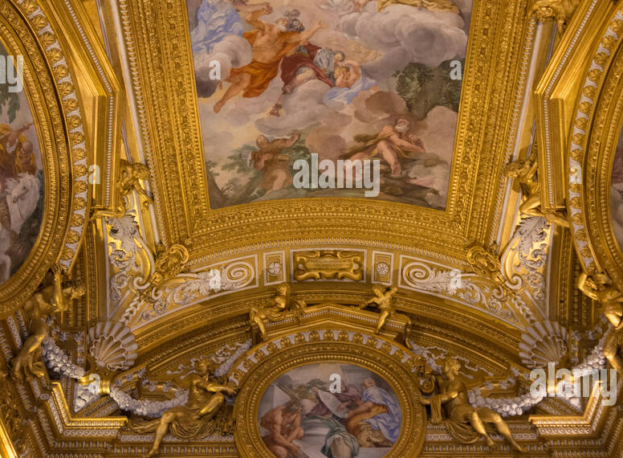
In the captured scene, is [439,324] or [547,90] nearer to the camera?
[547,90]

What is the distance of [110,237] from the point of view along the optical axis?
44.9 ft

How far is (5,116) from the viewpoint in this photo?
11.0 meters

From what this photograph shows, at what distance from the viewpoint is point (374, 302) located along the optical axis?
14.2 meters

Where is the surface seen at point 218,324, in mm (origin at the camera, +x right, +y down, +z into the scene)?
(-1475, 1515, 14629)

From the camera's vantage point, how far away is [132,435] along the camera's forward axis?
499 inches

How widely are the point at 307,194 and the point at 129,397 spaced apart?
4195mm

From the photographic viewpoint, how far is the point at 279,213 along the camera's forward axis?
1475cm

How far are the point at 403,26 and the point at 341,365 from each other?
4992 millimetres

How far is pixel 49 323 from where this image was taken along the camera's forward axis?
1234cm

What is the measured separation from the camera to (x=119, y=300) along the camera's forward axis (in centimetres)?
1391

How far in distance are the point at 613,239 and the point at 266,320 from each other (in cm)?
533

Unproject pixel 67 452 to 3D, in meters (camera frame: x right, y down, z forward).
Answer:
(-3.29, 3.01, 12.45)

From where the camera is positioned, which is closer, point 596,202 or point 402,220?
point 596,202

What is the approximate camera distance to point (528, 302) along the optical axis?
13.9 metres

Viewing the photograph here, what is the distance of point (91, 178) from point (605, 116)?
6808 mm

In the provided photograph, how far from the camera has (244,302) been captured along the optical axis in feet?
48.3

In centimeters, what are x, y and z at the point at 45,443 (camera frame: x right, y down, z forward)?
(-354, 284, 1230)

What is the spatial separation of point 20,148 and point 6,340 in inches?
93.7

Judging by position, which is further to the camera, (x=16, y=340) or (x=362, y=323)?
(x=362, y=323)

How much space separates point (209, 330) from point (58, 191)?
370 cm
